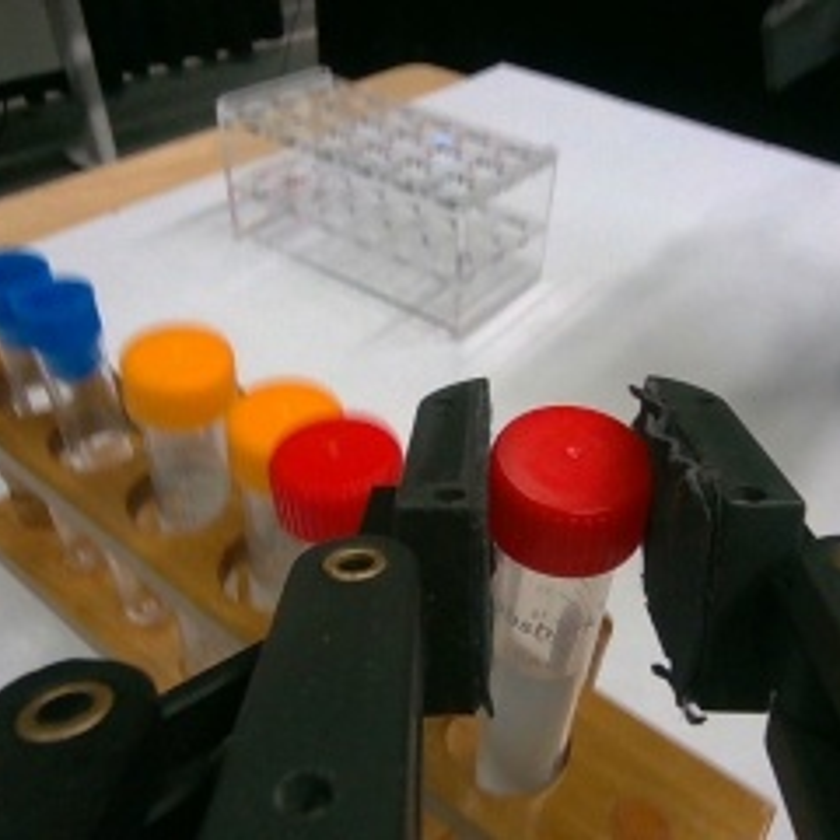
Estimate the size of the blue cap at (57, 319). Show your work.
Physical size ≈ 2.0 cm
Endpoints: (50, 286), (70, 378)
Apparent size = √((70 - 50)² + (378 - 286)²) = 94 px
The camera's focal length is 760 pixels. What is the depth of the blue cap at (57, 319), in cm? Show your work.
Depth = focal length · physical size / apparent size = 760 · 2.0 / 94 = 16.2 cm
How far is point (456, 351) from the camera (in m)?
0.36
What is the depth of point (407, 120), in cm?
39.2
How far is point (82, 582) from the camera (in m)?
0.23
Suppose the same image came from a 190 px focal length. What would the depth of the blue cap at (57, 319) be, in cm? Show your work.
Depth = focal length · physical size / apparent size = 190 · 2.0 / 94 = 4.0 cm
